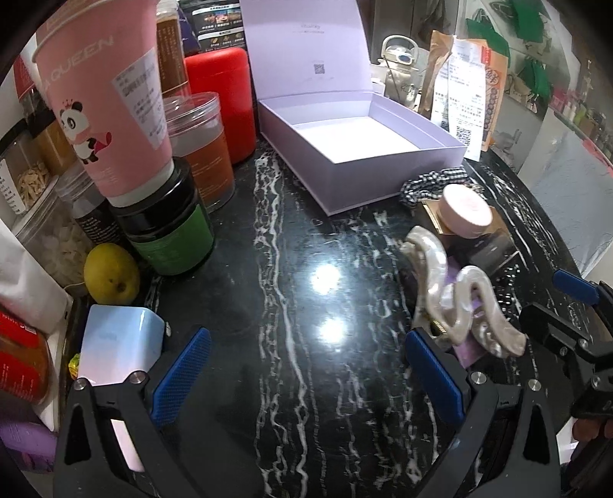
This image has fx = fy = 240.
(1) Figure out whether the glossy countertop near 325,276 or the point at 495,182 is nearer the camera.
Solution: glossy countertop near 325,276
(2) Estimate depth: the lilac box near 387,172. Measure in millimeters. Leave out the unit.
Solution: 214
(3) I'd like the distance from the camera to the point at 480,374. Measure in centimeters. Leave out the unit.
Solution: 6.2
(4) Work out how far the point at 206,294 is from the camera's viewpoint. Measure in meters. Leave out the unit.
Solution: 0.175
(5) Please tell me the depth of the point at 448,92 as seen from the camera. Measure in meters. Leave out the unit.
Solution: 0.279
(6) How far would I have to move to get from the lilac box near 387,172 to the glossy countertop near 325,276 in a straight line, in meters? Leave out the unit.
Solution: 0.122
